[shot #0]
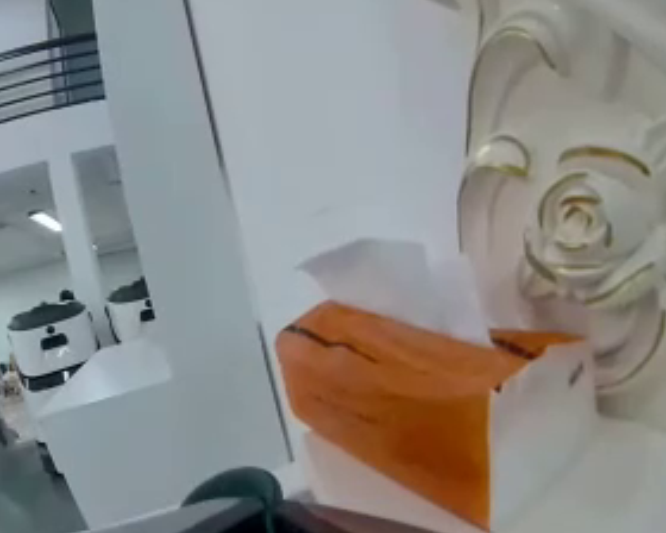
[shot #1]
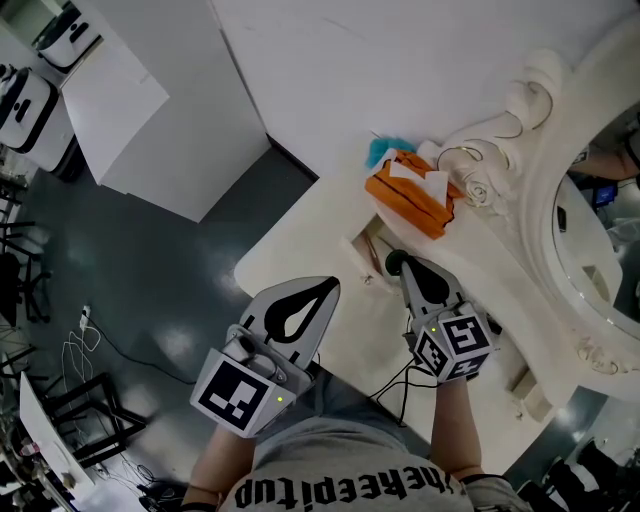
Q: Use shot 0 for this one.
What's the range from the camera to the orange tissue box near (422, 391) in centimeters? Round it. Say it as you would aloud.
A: twelve centimetres
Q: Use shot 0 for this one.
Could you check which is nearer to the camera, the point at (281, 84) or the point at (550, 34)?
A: the point at (550, 34)
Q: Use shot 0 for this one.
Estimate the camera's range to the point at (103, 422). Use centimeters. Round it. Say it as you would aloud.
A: seventy-one centimetres
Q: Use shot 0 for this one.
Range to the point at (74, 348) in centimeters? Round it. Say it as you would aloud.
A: one hundred seventy-seven centimetres
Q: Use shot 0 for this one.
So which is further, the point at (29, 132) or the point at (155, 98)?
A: the point at (29, 132)
